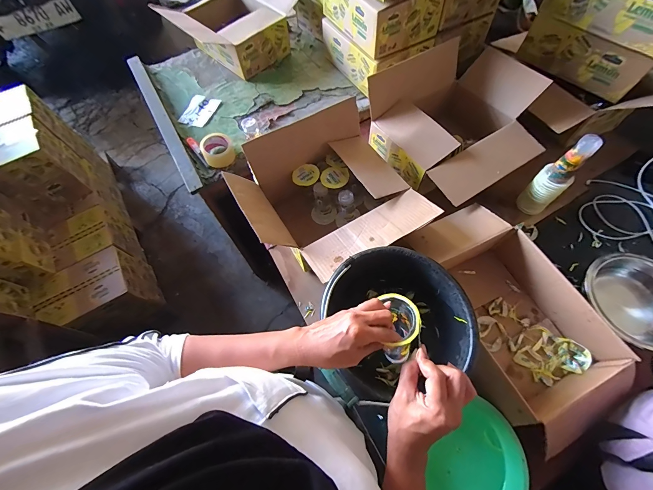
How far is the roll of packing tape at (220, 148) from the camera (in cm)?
93.3
